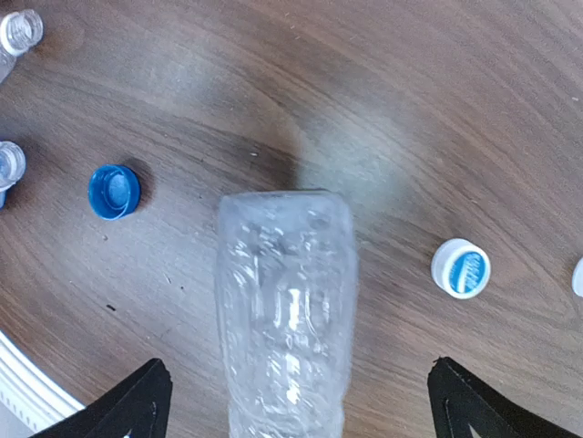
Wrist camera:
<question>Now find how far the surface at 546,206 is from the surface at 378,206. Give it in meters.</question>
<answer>0.116 metres</answer>
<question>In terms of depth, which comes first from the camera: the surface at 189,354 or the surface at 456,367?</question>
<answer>the surface at 456,367</answer>
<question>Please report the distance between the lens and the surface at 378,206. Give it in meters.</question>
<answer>0.156 metres</answer>
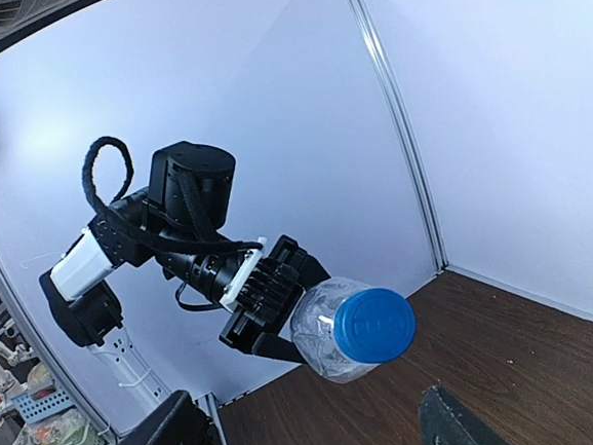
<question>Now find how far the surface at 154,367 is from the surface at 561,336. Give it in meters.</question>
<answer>0.863 metres</answer>
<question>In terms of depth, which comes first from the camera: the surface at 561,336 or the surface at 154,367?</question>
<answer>the surface at 561,336</answer>
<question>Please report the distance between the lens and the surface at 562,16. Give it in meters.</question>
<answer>0.354 metres</answer>
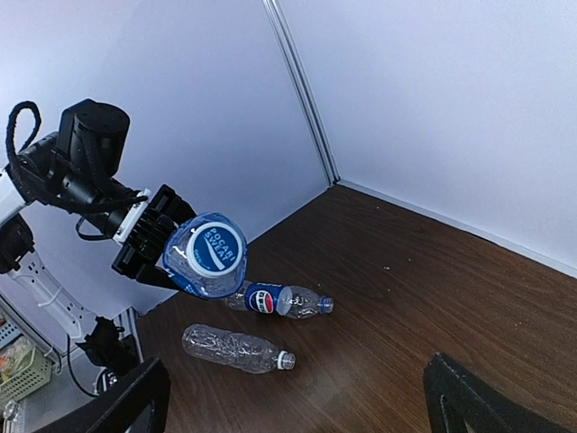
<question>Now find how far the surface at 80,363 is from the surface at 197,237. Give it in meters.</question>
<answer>0.752 metres</answer>
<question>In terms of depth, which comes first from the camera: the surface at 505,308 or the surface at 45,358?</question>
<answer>the surface at 505,308</answer>
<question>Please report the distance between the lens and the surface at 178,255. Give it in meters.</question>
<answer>0.194 metres</answer>
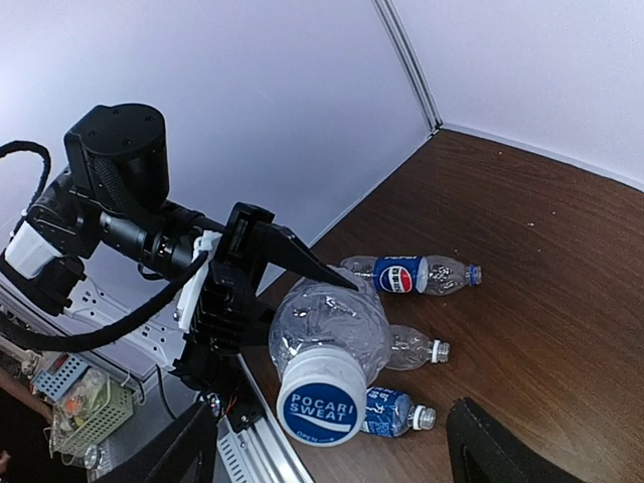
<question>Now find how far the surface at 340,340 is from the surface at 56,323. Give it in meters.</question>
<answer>0.729 metres</answer>
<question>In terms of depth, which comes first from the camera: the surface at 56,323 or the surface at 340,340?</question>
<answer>the surface at 340,340</answer>
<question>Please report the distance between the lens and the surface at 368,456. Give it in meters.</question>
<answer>0.397 metres</answer>
